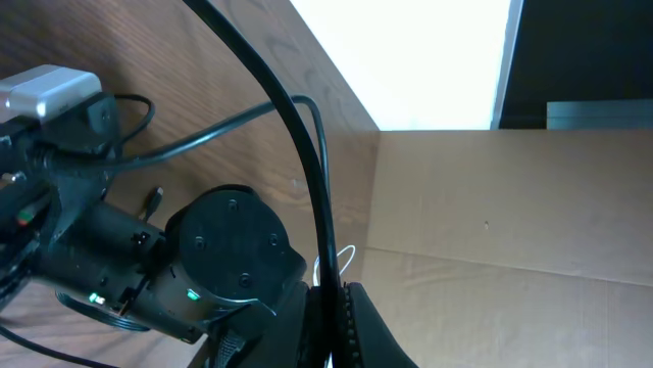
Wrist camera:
Check: the surface at column 131, row 99 nearer than 15 cm to camera? True or false?
false
How far into the scene is the surface at column 525, row 144, counting from the camera? Measure in cm.
96.8 cm
What's the range from the camera to the surface at column 59, row 57? Measure in cm.
27.3 cm
i need the depth for the surface at column 535, row 164
Measure in cm.
94.7 cm
So which is further, the surface at column 153, row 217 or the surface at column 469, row 289?
the surface at column 469, row 289
